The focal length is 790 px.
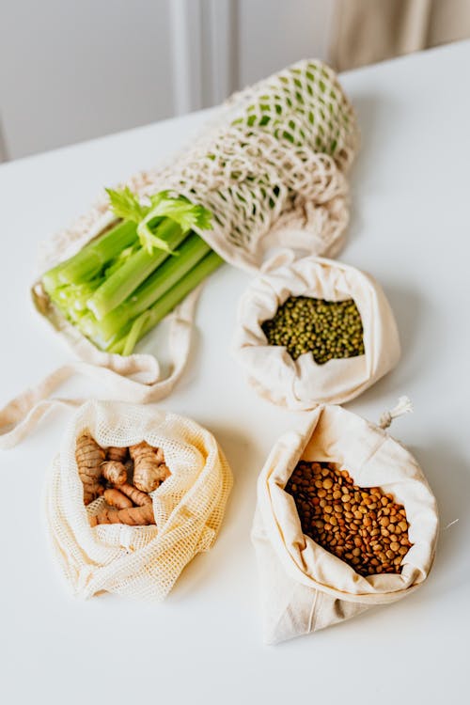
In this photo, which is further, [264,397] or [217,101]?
[217,101]

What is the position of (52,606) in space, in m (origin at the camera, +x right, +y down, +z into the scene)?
(-0.20, 0.28, 0.86)

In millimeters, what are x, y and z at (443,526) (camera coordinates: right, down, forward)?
(236, 197, 895)

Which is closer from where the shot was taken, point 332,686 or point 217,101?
point 332,686

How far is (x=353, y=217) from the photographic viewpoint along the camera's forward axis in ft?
4.02

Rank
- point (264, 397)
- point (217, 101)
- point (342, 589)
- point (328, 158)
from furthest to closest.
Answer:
point (217, 101), point (328, 158), point (264, 397), point (342, 589)

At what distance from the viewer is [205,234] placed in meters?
1.11

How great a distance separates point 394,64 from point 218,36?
631 millimetres

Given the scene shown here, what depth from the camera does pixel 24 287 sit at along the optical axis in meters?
1.16

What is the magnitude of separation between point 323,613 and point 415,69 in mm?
1020

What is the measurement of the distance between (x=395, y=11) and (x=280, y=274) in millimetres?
1163

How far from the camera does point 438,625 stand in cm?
83

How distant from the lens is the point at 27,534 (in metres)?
0.92

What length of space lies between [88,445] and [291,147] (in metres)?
0.56

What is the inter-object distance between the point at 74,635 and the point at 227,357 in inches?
16.1

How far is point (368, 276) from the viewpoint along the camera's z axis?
1.04 metres

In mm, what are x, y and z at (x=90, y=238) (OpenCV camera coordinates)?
(-208, -164, 1138)

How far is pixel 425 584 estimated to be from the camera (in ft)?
2.82

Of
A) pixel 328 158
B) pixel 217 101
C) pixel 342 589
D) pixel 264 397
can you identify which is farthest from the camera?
pixel 217 101

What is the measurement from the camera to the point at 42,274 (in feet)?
3.76

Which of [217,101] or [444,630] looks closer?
[444,630]

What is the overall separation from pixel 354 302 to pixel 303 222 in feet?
0.70

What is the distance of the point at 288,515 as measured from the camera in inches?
32.6
